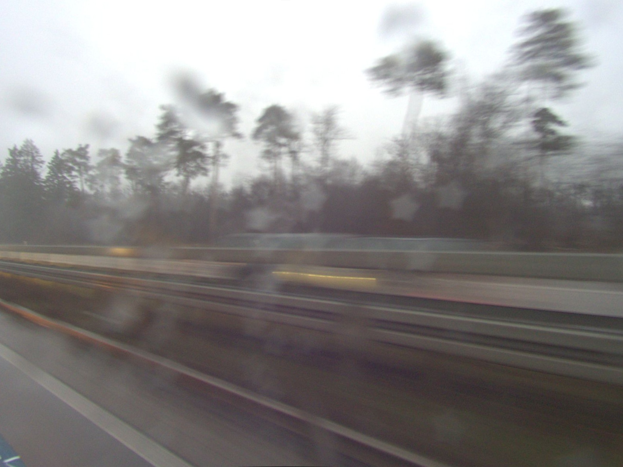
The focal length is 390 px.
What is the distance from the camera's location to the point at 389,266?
3.74 meters

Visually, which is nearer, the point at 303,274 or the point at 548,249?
the point at 548,249

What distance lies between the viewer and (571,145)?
32413 mm

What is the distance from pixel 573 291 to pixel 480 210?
25.1 meters

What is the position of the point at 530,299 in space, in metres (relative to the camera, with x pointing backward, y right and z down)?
(-3.47, 1.88, 0.55)

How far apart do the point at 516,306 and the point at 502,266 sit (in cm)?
71

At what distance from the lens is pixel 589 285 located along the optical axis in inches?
112

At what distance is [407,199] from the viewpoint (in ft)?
106

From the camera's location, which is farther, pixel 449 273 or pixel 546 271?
pixel 449 273

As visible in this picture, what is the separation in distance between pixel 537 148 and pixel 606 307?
113 feet

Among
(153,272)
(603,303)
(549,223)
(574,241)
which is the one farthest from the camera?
(549,223)

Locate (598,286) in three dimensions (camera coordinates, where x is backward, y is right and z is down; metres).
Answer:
(-2.75, 1.93, 0.35)

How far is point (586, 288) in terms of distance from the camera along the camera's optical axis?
113 inches

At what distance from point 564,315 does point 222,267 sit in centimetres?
396

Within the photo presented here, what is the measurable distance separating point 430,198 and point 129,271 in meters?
26.9

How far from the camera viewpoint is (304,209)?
15.4 feet

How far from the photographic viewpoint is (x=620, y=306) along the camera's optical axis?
9.90 ft

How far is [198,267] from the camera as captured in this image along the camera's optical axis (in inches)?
218

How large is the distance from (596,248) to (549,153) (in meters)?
30.5

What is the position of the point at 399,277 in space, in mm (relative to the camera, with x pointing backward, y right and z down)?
(-3661, 814, 398)

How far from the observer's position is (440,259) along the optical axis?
3.47 m

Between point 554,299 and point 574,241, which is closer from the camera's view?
point 574,241

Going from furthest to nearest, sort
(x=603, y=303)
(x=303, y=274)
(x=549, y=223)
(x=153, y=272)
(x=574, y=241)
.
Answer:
(x=549, y=223)
(x=153, y=272)
(x=303, y=274)
(x=603, y=303)
(x=574, y=241)
